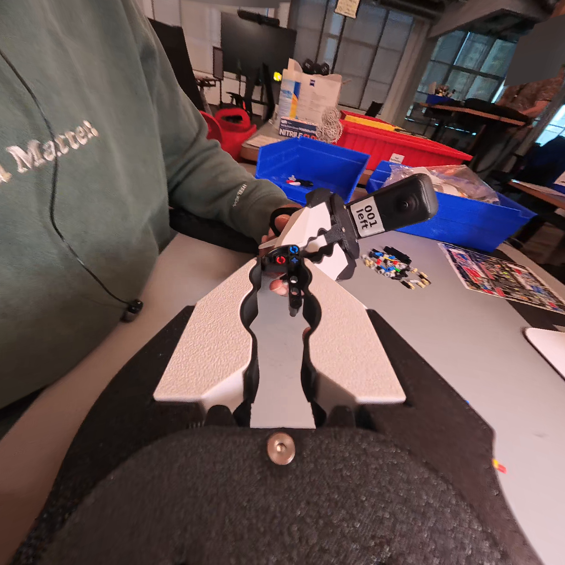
I'm trying to figure out if the point at (557,438) or the point at (95,15) is closer to the camera. Which? Return JSON.
Answer:
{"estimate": "point at (95,15)"}
I'm trying to figure out if the point at (119,144) or the point at (521,96) is closer to the camera. Which? Return JSON.
Answer:
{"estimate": "point at (119,144)"}
I'm trying to figure out if the point at (164,198) or the point at (210,94) is closer to the camera. Which? Return JSON.
Answer:
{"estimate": "point at (164,198)"}
